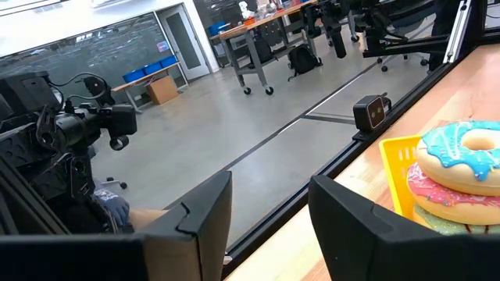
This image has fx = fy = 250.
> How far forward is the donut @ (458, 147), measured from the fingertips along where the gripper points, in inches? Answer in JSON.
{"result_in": 3.5}
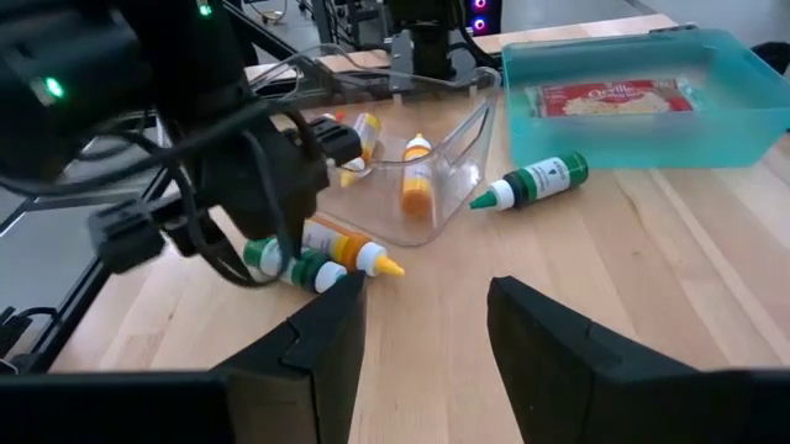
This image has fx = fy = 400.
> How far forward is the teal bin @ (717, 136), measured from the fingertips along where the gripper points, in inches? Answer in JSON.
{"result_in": 11.1}
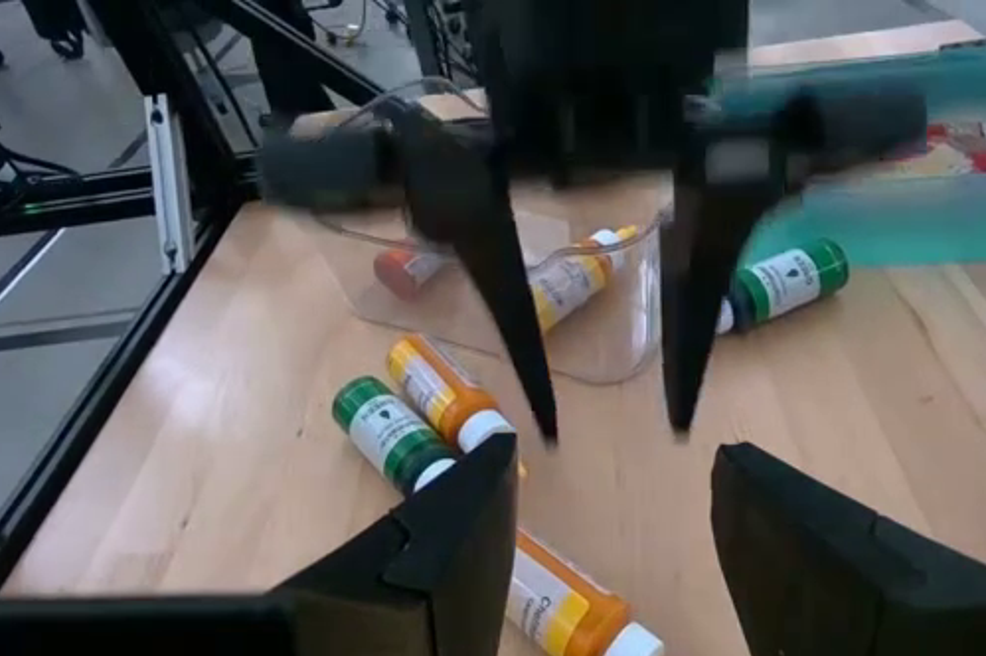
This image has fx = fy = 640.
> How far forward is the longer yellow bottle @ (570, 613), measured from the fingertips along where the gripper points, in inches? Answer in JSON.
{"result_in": 4.1}
